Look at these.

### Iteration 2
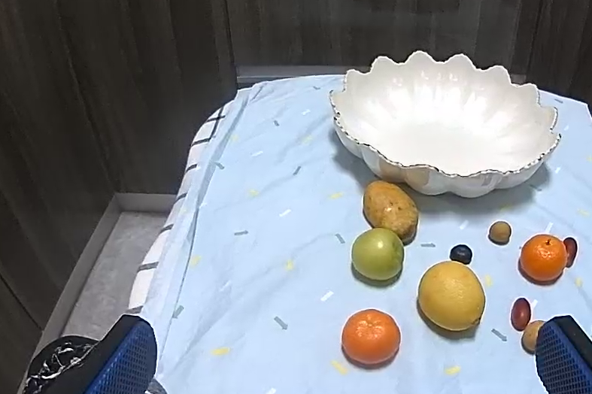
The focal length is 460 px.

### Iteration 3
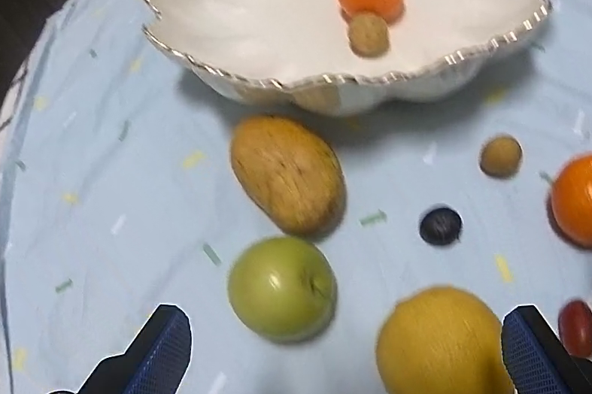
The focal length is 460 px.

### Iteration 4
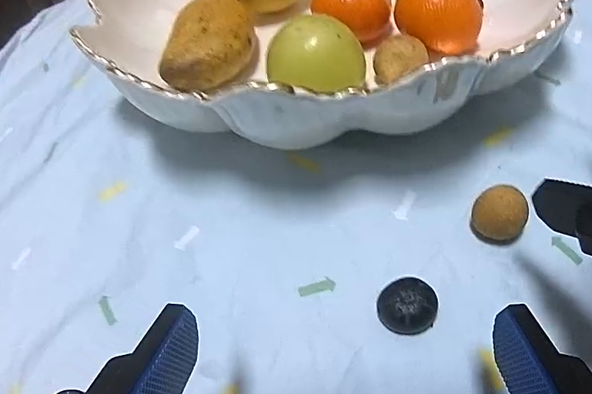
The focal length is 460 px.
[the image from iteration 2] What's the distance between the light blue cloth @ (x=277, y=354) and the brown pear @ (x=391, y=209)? About 18.2 cm.
